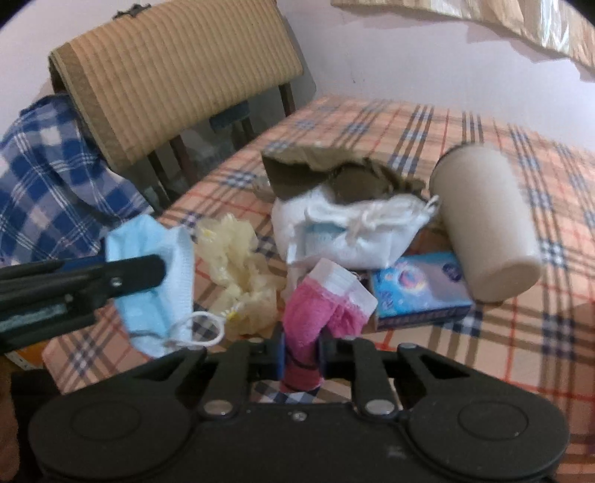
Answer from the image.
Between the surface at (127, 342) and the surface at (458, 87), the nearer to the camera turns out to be the surface at (127, 342).
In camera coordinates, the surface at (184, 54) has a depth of 577 mm.
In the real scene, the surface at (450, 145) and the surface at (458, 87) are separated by 677 mm, point to point.
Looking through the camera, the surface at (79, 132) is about 502 mm away.
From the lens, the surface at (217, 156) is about 1480 mm away.
